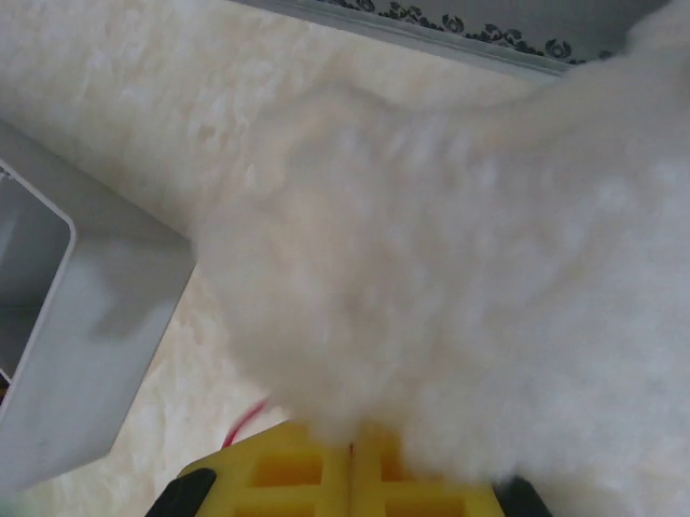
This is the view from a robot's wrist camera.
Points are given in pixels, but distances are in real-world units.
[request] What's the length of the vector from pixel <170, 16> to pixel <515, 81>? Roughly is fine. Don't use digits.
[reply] Twenty-two centimetres.
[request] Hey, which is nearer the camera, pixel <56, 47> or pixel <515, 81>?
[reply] Pixel <515, 81>.
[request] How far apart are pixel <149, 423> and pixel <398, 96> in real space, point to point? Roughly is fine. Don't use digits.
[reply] Twenty-four centimetres.
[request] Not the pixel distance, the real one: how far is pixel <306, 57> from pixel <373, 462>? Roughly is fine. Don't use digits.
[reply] Twenty-two centimetres.
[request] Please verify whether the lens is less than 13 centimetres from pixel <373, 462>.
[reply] Yes.
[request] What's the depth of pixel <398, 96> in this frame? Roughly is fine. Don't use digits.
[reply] Twenty-one centimetres.
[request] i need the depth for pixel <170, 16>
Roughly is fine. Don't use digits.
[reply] Twenty-eight centimetres.
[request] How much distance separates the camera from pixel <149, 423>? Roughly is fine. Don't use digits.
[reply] Twenty-five centimetres.
